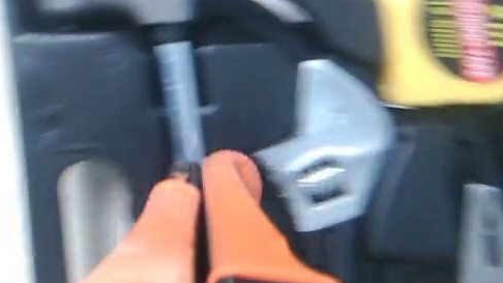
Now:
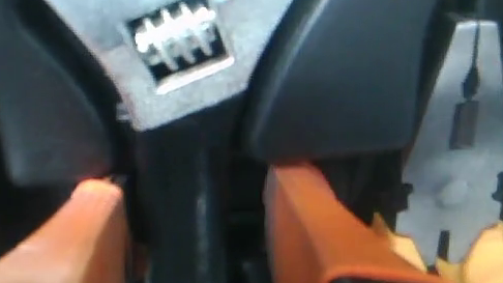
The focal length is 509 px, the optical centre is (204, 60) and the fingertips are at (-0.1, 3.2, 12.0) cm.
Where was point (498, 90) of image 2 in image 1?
out of view
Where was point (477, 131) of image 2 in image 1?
out of view
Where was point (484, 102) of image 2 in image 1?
out of view
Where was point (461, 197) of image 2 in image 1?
out of view
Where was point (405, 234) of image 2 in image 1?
out of view
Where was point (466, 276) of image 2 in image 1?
out of view
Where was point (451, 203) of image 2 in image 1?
out of view
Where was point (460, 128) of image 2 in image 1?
[490, 251]
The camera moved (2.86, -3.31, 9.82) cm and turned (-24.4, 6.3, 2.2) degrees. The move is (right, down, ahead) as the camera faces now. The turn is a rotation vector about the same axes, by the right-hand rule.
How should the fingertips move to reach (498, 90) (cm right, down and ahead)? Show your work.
Match in image 1: out of view, so can't triangulate
Depth by eye ≈ 10.3 cm
Right of the camera = (x - centre x) × depth / focal length = (498 - 204) × 10.3 / 509 = 5.9 cm
Down from the camera = (y - centre y) × depth / focal length = (90 - 60) × 10.3 / 509 = 0.6 cm
Offset = (right, down, depth) - fingertips = (5.9, 0.6, 10.3) - (-0.1, 3.2, 12.0) = (6.0, -2.6, -1.7) cm
Would the fingertips close on that exact spot? no
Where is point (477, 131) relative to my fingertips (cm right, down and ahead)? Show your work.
Match in image 1: out of view, so can't triangulate
Depth by eye ≈ 10.6 cm
Right of the camera = (x - centre x) × depth / focal length = (477 - 204) × 10.6 / 509 = 5.7 cm
Down from the camera = (y - centre y) × depth / focal length = (131 - 60) × 10.6 / 509 = 1.5 cm
Offset = (right, down, depth) - fingertips = (5.7, 1.5, 10.6) - (-0.1, 3.2, 12.0) = (5.8, -1.7, -1.4) cm
Would the fingertips close on that exact spot? no
